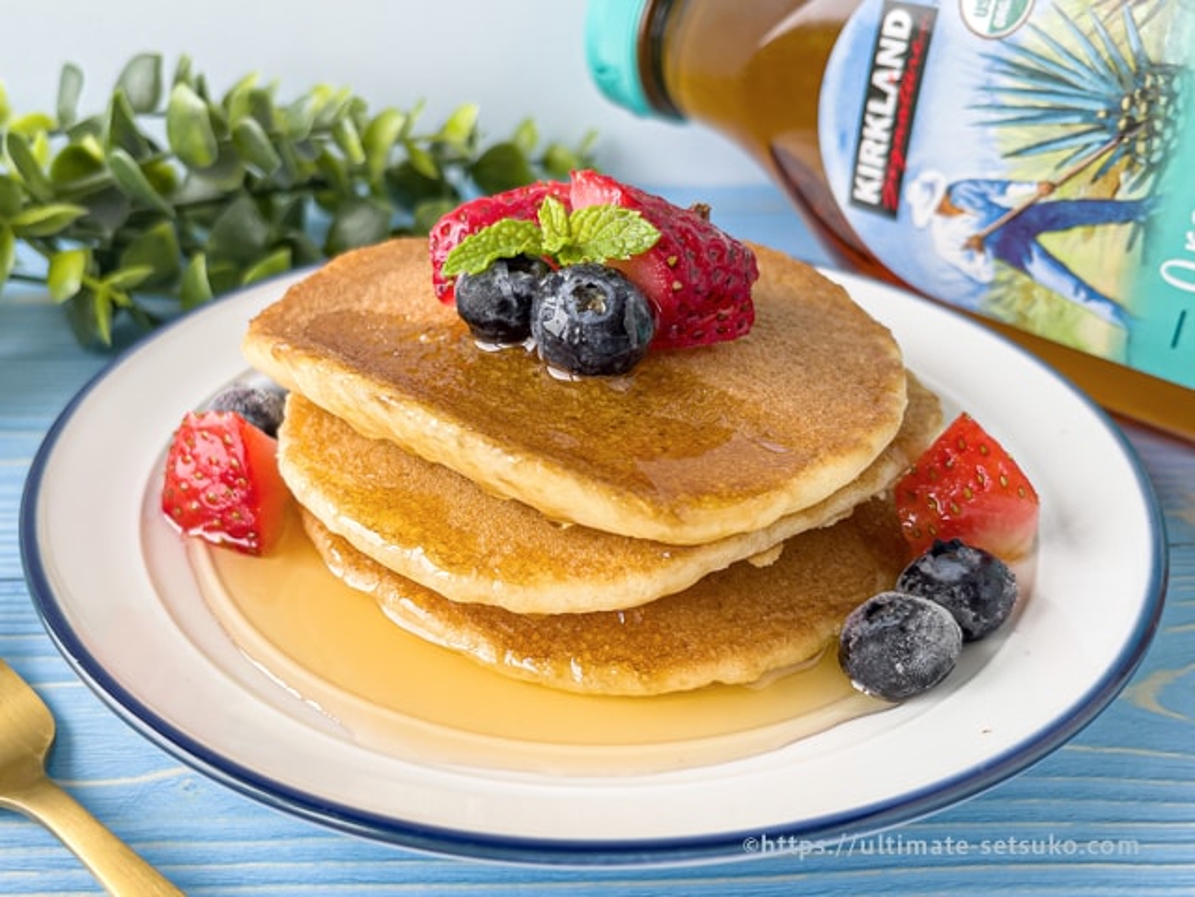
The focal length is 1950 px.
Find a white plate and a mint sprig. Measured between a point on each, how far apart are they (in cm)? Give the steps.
White plate: pixel (656, 806), depth ≈ 29.6 cm
Mint sprig: pixel (555, 238), depth ≈ 34.4 cm
Gap in the image plane ≈ 9.3 cm
Depth gap = 34.4 - 29.6 = 4.8 cm
Total distance = sqrt(gap in the image plane^2 + depth gap^2) = sqrt(9.3^2 + 4.8^2) = 10.5 cm
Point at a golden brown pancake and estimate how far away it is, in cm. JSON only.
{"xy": [604, 428], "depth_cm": 33.4}
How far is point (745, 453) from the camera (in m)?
0.333
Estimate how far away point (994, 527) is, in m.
0.355
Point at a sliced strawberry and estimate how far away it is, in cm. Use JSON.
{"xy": [682, 266], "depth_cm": 34.2}
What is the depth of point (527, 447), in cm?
32.4
